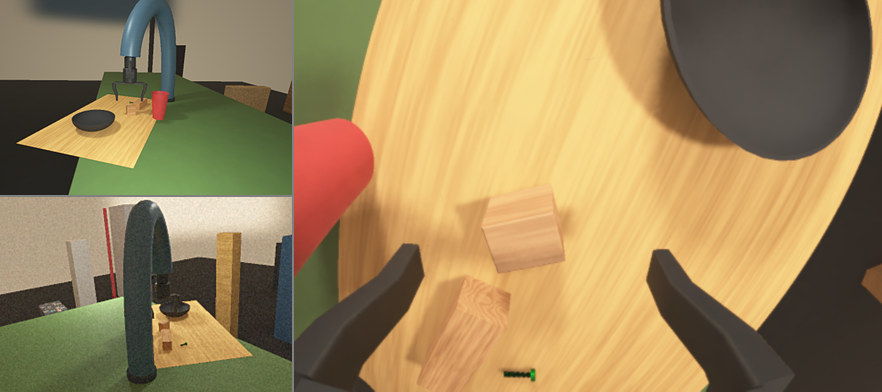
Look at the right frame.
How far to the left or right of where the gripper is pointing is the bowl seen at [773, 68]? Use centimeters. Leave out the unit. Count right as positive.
14.2

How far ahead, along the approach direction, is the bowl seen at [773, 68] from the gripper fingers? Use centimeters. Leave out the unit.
6.2

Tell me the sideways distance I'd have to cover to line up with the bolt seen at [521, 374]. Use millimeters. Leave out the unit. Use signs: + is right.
-16

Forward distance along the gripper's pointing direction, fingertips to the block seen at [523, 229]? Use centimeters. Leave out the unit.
2.6

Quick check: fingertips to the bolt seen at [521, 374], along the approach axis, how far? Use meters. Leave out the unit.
0.056

